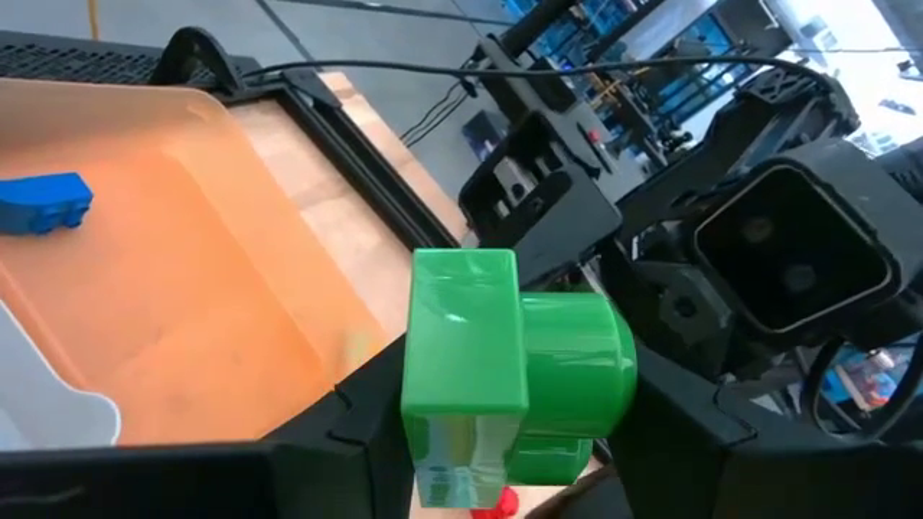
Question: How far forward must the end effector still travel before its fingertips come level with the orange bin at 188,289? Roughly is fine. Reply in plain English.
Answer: About 0.21m, forward only.

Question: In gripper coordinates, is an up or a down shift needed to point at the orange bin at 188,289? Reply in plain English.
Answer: You'd move down.

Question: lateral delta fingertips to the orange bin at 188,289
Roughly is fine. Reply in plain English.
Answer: Maybe 0.21m to the left.

